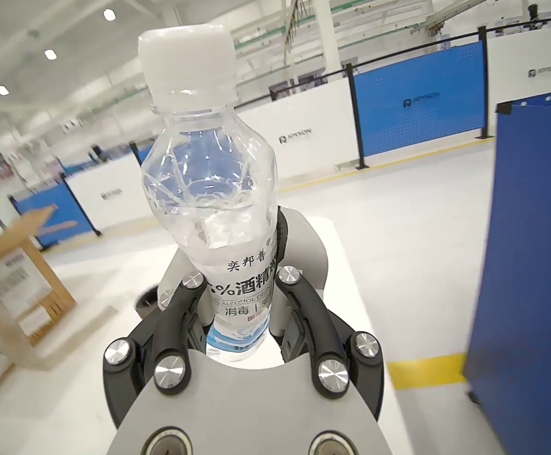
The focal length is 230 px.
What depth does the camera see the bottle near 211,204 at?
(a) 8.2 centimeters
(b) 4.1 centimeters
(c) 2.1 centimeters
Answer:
a
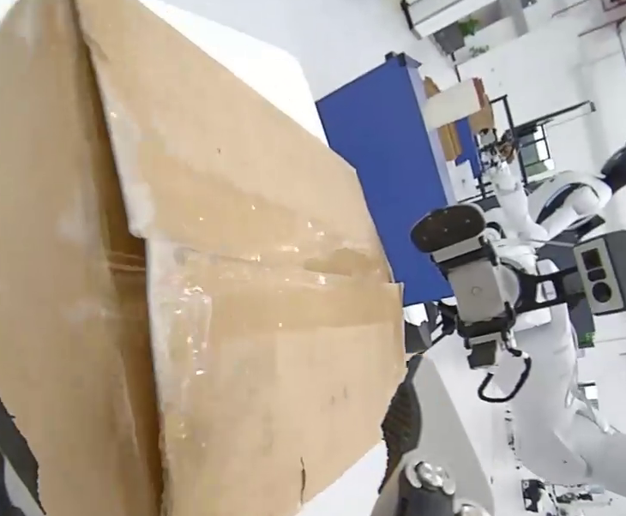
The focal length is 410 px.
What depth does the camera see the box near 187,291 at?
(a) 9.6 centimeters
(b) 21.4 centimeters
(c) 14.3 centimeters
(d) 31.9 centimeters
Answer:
c
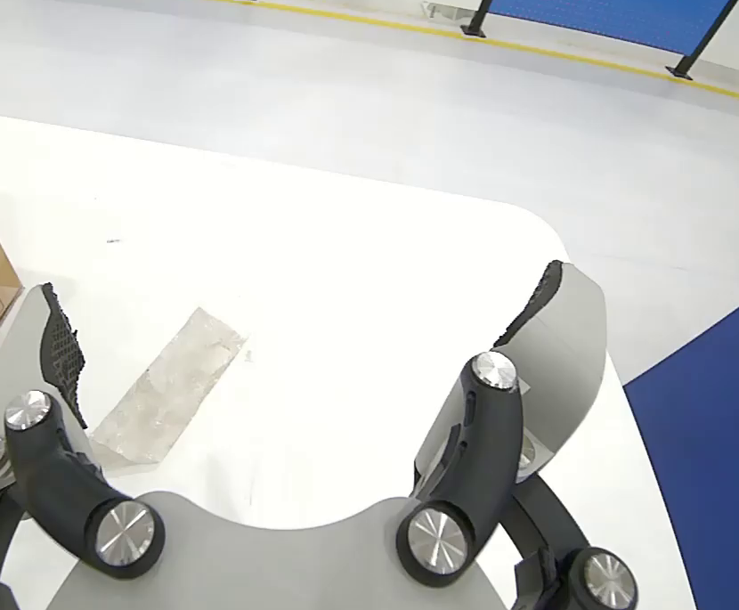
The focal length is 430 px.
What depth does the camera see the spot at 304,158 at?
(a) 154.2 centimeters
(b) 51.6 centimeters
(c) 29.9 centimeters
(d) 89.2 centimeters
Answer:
a
